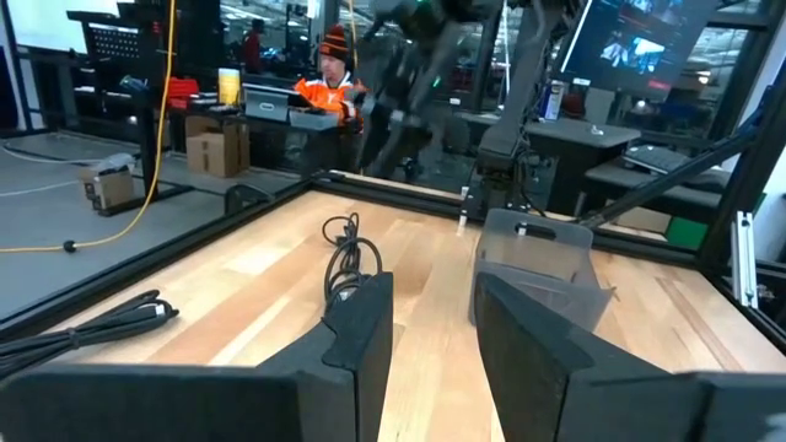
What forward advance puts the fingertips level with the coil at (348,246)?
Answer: 38.0 cm
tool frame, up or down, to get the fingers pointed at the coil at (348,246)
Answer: down
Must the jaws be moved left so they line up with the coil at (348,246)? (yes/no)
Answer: yes
